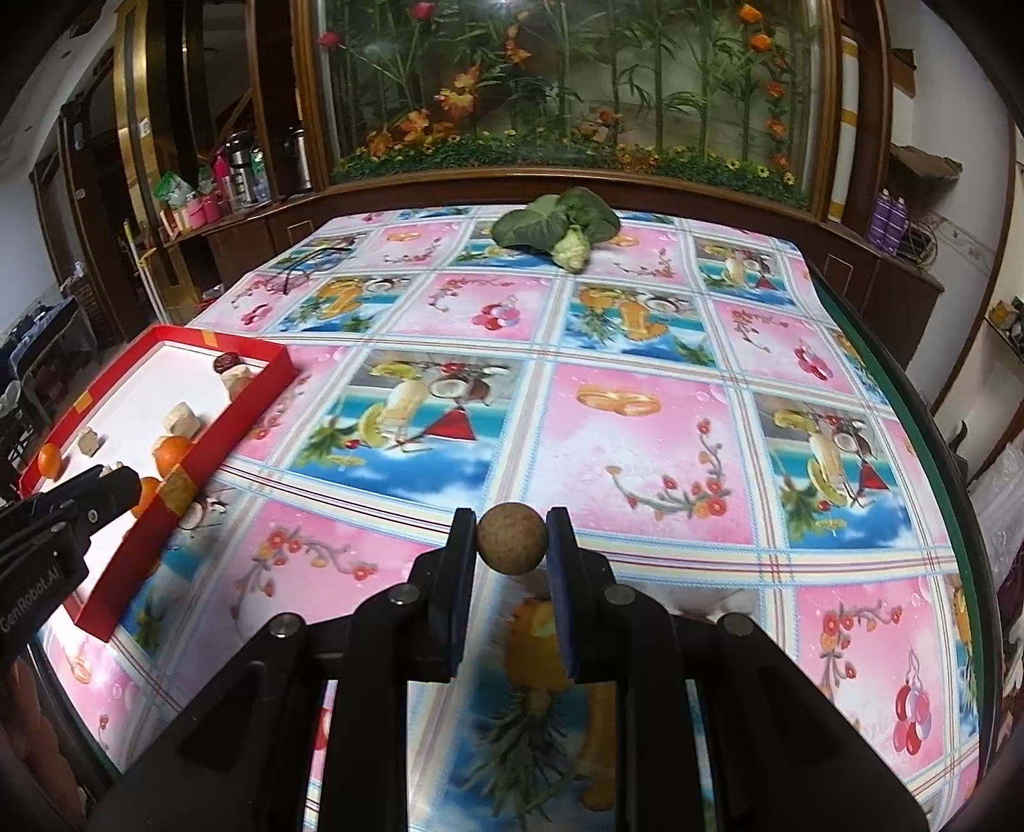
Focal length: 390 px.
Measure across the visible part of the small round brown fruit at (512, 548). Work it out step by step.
Actual size ≈ 2.2 cm
Edges: (512, 502), (512, 576)
Size in the image = 576 − 502 = 74 px
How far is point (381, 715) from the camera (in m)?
0.042
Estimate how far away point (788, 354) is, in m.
0.283
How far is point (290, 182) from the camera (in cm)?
123.1
